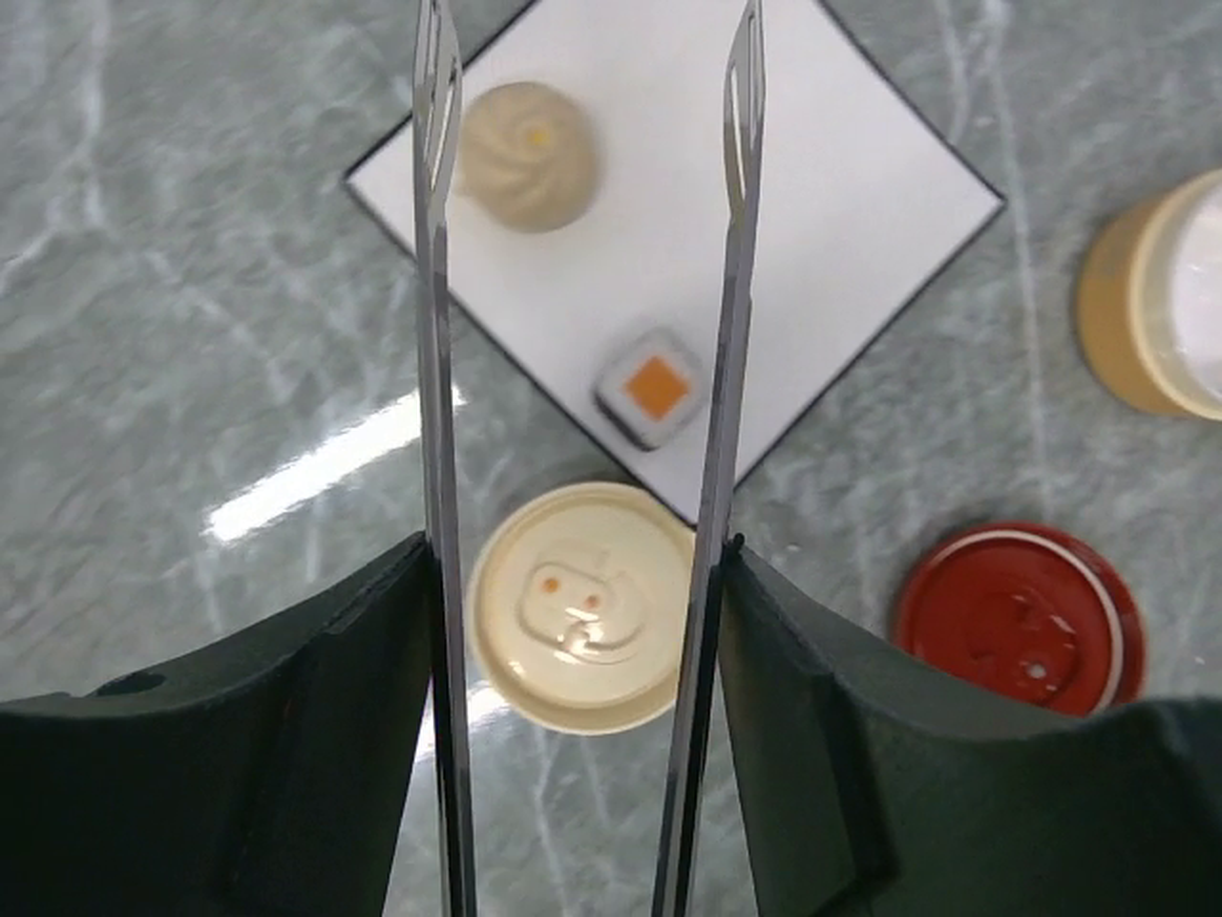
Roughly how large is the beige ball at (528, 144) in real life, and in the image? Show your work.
Real size ≈ 5.8 cm
Endpoints: (528, 83), (528, 232)
Apparent size = 232 - 83 = 149 px
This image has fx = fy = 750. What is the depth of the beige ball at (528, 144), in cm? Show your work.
Distance = focal length · real size / apparent size = 750 · 5.8 / 149 = 29.2 cm
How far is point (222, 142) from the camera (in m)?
0.32
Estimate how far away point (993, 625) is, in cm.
36.8
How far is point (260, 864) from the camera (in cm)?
7.4
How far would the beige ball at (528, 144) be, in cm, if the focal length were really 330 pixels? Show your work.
Distance = focal length · real size / apparent size = 330 · 5.8 / 149 = 12.8 cm
